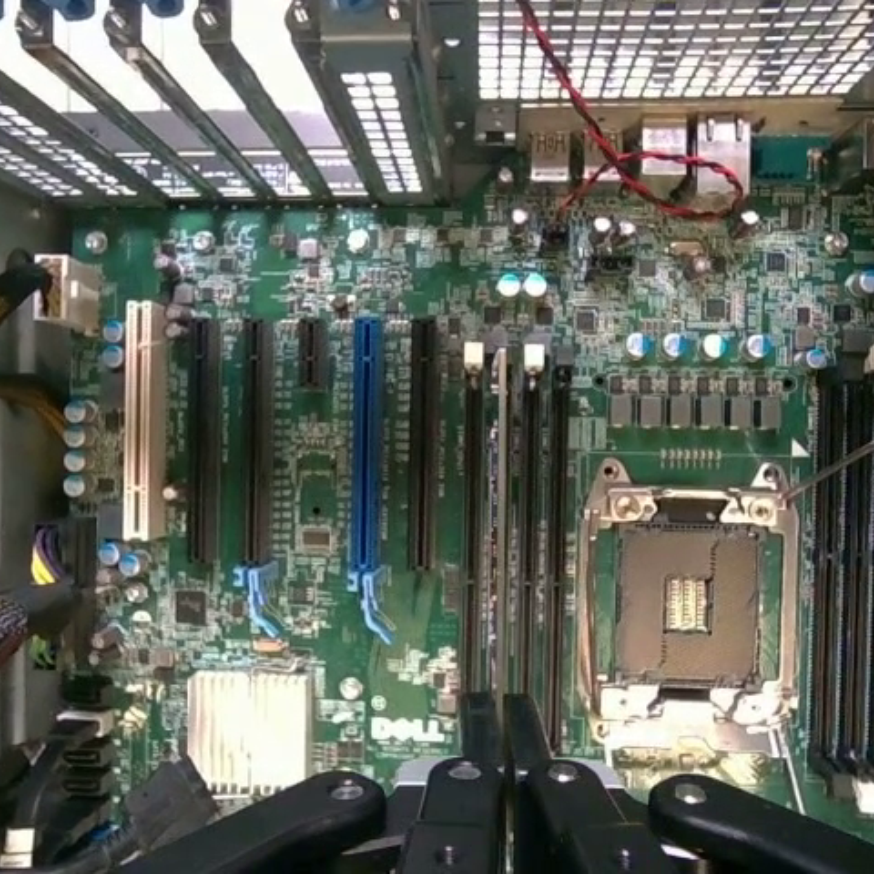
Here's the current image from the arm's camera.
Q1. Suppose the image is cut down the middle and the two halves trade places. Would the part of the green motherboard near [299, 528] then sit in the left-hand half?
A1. No.

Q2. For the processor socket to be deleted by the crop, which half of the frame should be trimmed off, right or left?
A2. Right.

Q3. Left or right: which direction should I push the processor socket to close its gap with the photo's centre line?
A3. Left.

